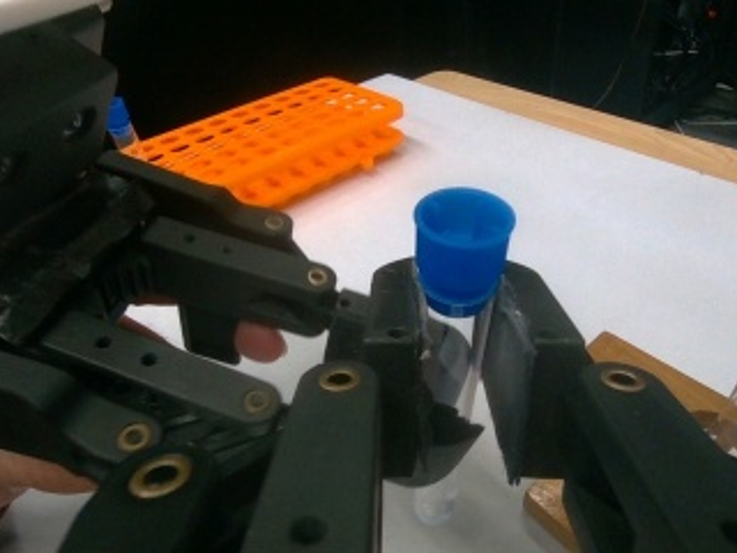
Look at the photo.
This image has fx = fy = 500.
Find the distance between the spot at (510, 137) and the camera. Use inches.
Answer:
About 18.3 in.
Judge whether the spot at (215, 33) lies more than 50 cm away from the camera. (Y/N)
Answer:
Y.
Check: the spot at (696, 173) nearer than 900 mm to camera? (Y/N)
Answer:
Y.
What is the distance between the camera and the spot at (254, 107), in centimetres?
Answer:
About 47.4 cm.
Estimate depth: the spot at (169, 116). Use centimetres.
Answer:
About 106.7 cm.
